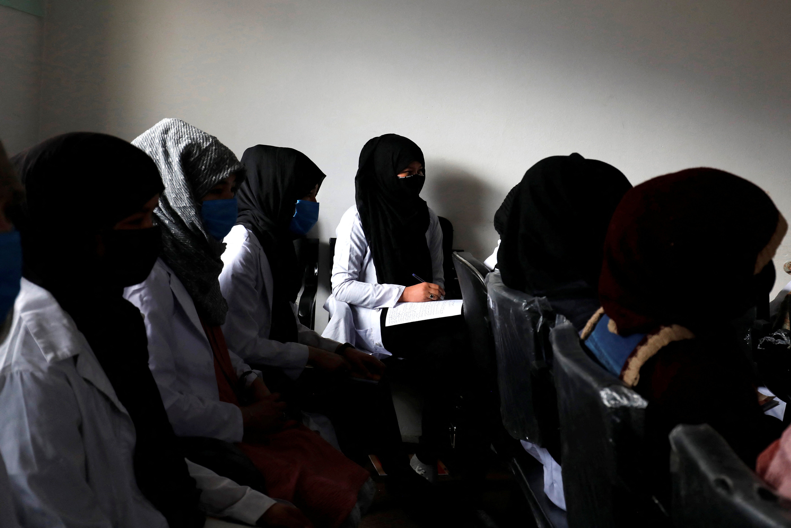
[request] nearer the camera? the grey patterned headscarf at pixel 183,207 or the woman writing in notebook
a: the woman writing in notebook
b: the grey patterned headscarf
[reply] b
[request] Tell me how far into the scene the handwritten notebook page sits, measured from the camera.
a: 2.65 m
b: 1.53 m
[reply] a
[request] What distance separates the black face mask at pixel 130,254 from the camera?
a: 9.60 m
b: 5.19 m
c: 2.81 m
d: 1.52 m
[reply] d
